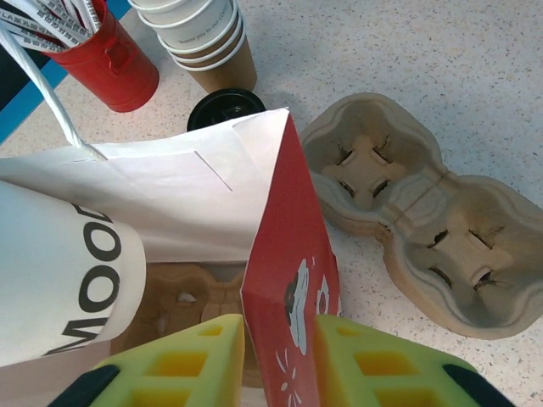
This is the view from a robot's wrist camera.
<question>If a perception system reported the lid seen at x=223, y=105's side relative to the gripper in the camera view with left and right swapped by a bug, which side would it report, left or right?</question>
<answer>right</answer>
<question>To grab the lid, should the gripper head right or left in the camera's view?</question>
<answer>left</answer>
